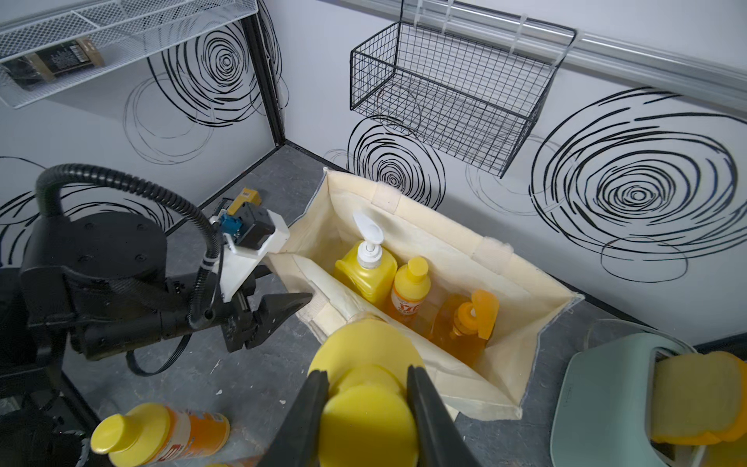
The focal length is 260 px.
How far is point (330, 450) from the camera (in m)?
0.071
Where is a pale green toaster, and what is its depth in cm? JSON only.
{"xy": [605, 403], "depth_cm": 37.6}
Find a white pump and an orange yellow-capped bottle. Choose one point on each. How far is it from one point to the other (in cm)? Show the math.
White pump: at (370, 252), depth ≈ 35.2 cm
Orange yellow-capped bottle: at (411, 290), depth ≈ 37.3 cm
Difference in the image plane ≈ 7.9 cm
Depth difference = 37.3 − 35.2 = 2.1 cm
Straight-line distance = √(difference in the image plane² + depth difference²) = √(7.9² + 2.1²) = 8.2 cm
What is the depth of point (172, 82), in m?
0.586
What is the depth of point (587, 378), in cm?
43.7
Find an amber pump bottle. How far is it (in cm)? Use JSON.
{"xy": [465, 327], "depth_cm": 33.5}
